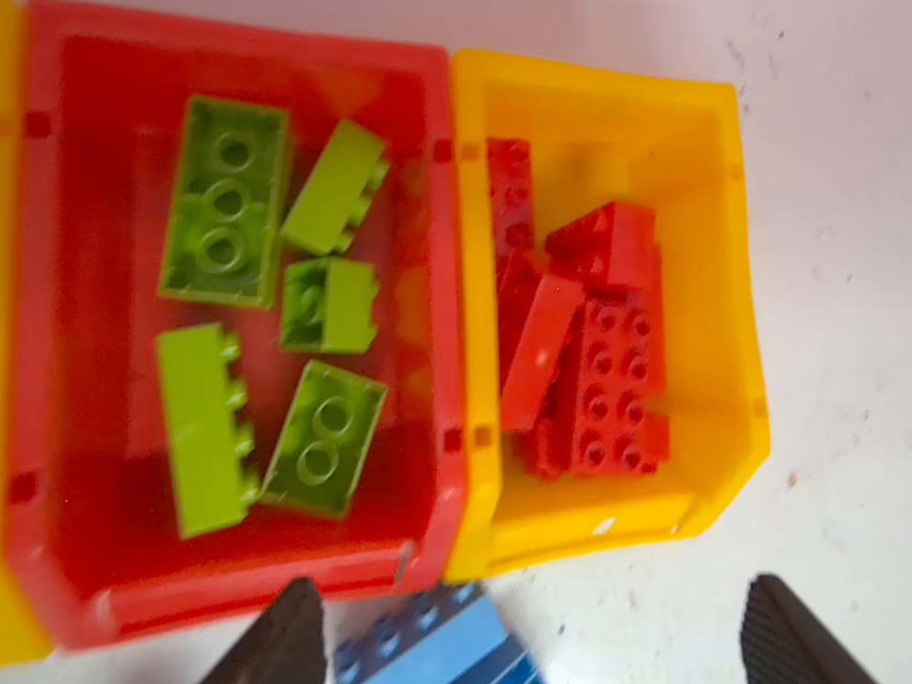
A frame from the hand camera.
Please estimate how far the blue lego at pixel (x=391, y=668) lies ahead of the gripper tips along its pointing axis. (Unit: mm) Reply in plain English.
Estimated 80 millimeters.
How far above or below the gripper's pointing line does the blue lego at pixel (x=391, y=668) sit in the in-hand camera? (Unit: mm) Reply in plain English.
Go 138 millimeters down.
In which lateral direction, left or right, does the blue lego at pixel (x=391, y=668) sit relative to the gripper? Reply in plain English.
That's left.
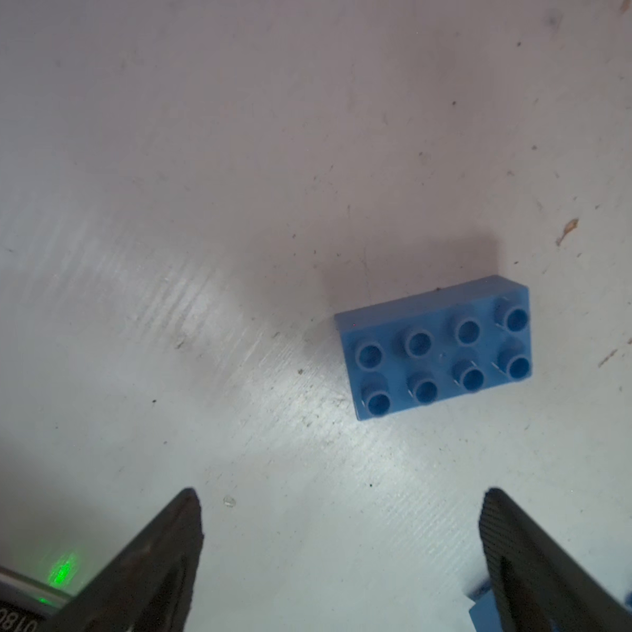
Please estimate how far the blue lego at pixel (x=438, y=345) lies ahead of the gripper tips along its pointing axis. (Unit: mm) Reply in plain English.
Estimated 37 millimeters.
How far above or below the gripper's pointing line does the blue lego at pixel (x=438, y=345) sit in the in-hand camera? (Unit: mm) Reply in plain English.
Go 26 millimeters up.
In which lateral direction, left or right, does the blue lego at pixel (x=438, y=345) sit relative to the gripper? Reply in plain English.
That's right.
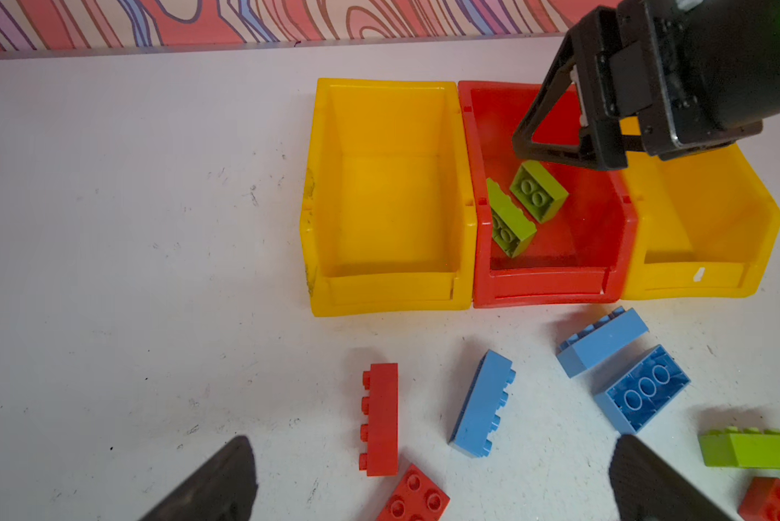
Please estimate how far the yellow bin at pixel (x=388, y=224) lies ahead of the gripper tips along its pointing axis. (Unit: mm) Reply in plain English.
Estimated 253 millimeters.
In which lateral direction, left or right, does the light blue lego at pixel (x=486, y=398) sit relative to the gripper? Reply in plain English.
That's right.
